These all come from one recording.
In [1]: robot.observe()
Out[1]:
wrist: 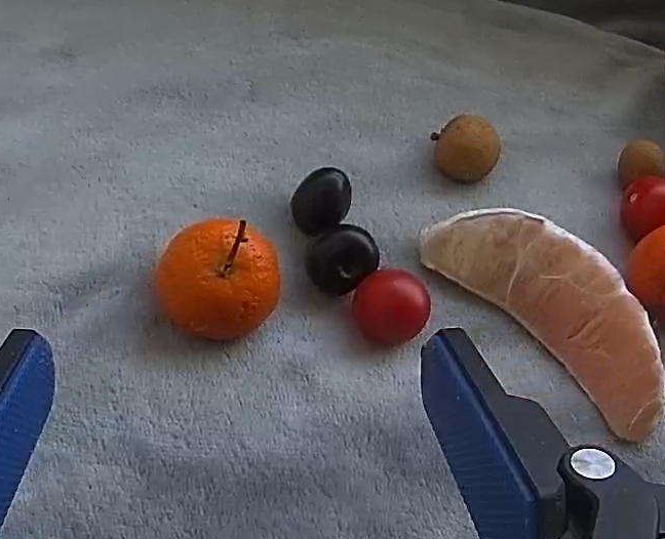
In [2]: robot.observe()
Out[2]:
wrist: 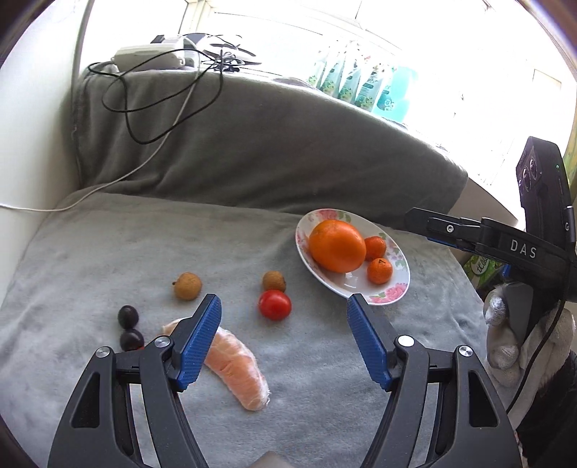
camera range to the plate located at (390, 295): 25 centimeters
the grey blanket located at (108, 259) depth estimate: 20 centimeters
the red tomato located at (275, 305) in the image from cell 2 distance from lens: 21 centimeters
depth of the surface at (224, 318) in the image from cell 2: 20 centimeters
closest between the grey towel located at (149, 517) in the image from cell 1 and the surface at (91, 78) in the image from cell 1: the grey towel located at (149, 517) in the image from cell 1
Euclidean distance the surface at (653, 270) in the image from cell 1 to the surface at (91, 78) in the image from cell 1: 24 centimeters
